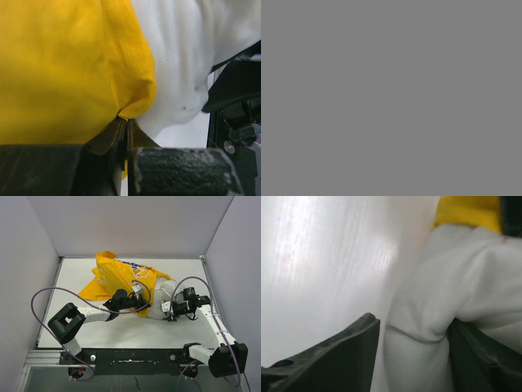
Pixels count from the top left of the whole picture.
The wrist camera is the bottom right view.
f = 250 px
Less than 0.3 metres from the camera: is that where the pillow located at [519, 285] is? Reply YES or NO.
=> YES
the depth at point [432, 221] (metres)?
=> 0.289 metres
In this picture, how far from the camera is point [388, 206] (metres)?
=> 0.282 metres
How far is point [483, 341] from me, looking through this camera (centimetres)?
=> 9.5 centimetres
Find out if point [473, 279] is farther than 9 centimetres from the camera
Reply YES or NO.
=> YES
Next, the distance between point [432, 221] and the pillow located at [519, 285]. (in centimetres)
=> 19.2 centimetres
